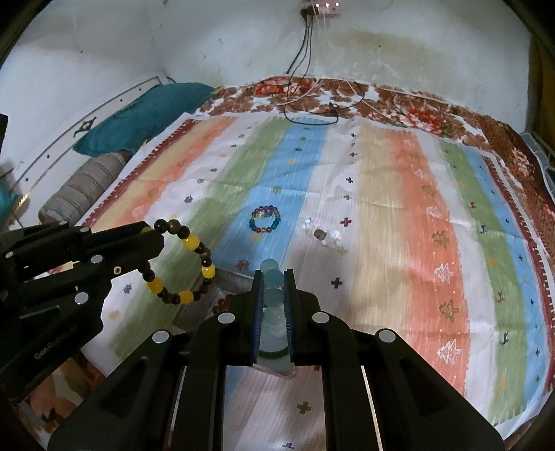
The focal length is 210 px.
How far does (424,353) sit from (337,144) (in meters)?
0.51

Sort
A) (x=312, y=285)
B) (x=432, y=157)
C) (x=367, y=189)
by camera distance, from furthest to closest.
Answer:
1. (x=432, y=157)
2. (x=367, y=189)
3. (x=312, y=285)

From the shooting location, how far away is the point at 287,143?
1.830 feet

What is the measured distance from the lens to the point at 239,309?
0.09 meters

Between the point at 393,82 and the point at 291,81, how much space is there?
481mm

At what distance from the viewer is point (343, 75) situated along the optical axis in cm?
75.6

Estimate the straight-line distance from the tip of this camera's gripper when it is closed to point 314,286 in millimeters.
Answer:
173

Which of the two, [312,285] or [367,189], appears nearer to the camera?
[312,285]

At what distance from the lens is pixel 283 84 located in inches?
33.23

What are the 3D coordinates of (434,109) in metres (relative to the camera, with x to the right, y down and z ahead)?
(0.659, -0.490, 0.611)

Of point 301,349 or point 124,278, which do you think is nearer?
point 301,349

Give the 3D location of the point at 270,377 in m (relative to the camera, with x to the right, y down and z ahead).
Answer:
(-0.008, 0.178, 0.207)

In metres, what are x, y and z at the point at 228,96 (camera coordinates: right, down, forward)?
(-0.236, -0.628, 0.872)

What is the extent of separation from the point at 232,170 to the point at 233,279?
0.32 meters

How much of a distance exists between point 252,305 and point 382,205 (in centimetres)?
36.3

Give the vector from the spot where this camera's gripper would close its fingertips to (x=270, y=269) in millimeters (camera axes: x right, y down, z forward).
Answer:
(-5, -11, -6)

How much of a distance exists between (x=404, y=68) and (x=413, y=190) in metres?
0.70

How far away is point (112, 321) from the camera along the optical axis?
0.26 metres

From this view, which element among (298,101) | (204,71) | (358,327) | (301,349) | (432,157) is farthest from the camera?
(204,71)

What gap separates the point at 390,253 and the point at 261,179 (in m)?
0.30

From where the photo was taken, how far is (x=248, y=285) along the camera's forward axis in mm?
254

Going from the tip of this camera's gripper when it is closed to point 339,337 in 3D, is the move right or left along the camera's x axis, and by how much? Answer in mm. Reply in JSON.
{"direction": "right", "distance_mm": 21}

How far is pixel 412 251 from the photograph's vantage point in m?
0.30

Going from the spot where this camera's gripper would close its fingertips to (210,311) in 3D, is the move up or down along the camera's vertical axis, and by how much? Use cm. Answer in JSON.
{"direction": "down", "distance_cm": 8.1}

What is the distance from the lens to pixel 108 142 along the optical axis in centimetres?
60.3

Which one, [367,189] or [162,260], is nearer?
[162,260]

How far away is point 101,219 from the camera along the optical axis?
440 millimetres
